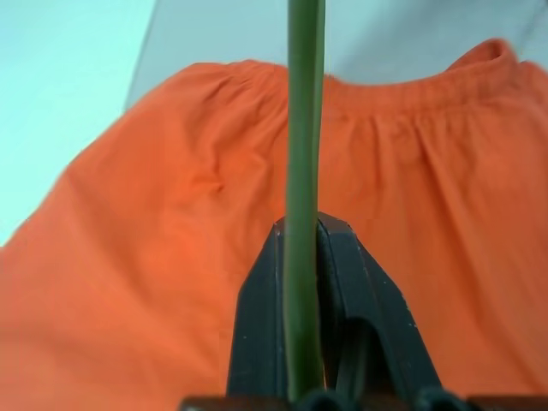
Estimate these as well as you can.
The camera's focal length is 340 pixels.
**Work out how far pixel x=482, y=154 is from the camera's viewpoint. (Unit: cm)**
21.9 centimetres.

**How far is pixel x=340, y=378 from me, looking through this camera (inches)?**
Around 2.5 inches.

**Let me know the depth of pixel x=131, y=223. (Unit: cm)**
27.3 centimetres or so.

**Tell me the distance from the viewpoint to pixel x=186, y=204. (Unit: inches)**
Estimated at 10.3 inches.

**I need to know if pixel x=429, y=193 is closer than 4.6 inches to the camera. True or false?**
False.

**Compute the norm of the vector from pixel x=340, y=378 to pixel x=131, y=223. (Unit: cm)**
I get 24.5 centimetres.

